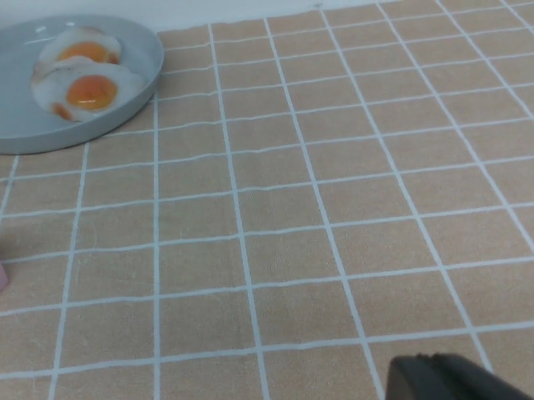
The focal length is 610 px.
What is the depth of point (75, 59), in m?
0.473
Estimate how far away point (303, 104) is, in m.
0.428
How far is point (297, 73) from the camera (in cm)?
45.9
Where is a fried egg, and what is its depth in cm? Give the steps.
Pixel: (88, 86)
Opposite edges: (40, 106), (125, 68)
Size in pixels = sqrt((125 - 40)**2 + (106 - 68)**2) = 93 px
Real size ~ 7.2 cm
Depth = focal length * real size / size in pixels = 610 * 7.2 / 93 = 47.2 cm
